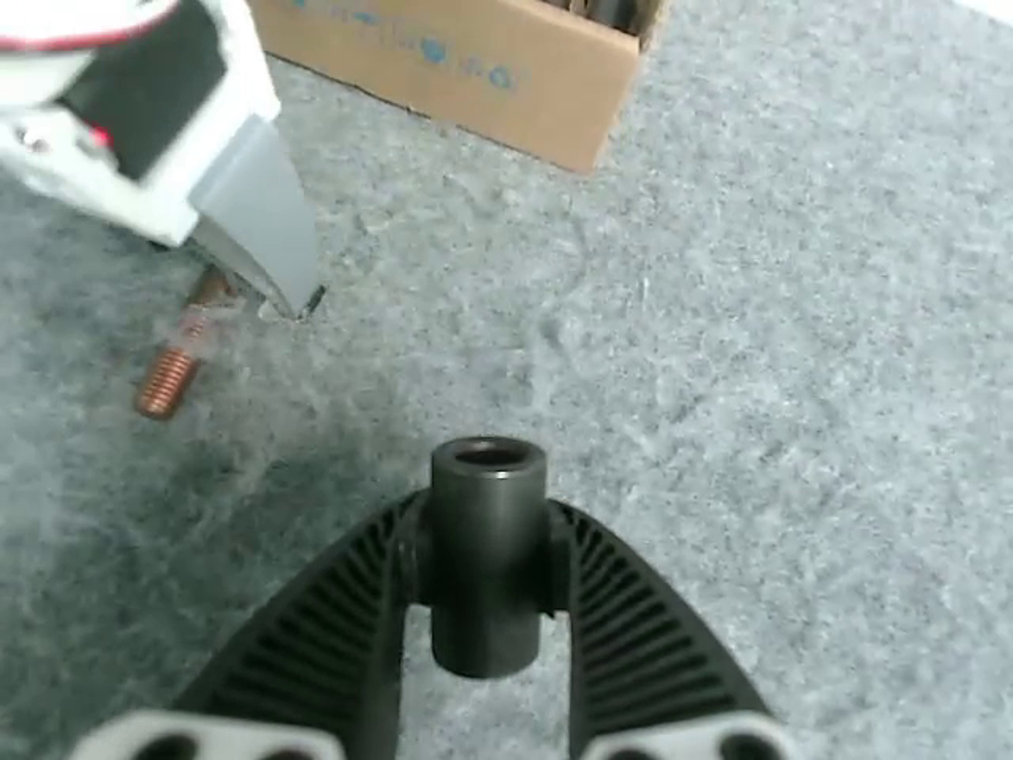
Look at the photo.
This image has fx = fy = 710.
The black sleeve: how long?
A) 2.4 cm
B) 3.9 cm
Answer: B
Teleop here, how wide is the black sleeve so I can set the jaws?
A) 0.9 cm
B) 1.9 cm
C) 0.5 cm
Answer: B
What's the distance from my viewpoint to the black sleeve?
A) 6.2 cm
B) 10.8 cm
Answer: B
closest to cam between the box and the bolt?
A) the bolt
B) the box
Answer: A
